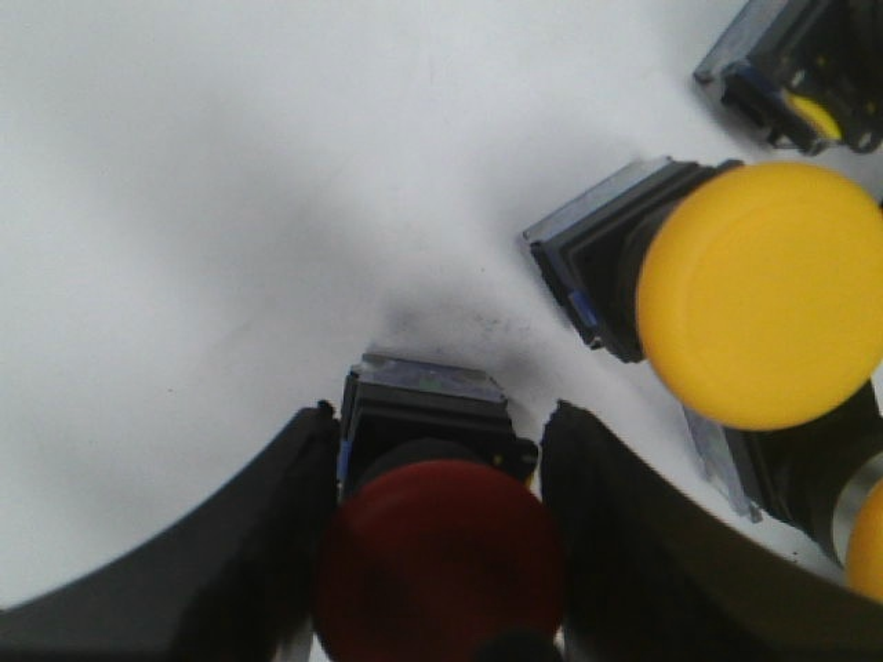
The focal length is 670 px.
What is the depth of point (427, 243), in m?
0.165
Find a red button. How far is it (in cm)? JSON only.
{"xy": [439, 560], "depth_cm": 9.9}
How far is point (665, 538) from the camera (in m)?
0.078
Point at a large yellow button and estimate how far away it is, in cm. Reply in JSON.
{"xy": [763, 293], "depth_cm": 9.4}
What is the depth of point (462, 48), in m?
0.157
